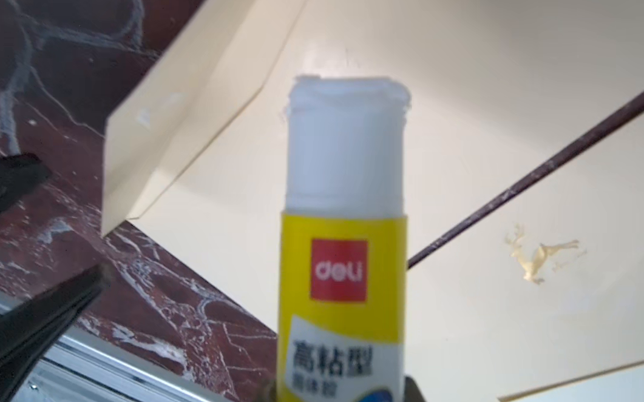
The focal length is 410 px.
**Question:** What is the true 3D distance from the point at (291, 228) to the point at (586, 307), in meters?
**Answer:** 0.156 m.

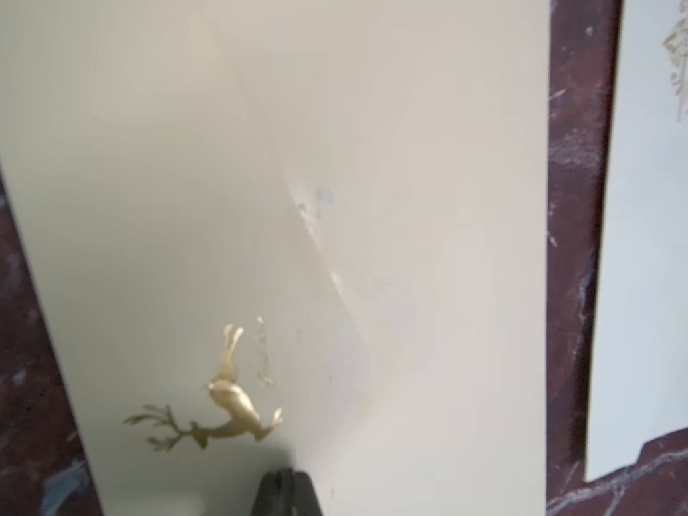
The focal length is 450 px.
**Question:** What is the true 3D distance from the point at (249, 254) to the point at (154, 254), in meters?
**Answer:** 0.017 m.

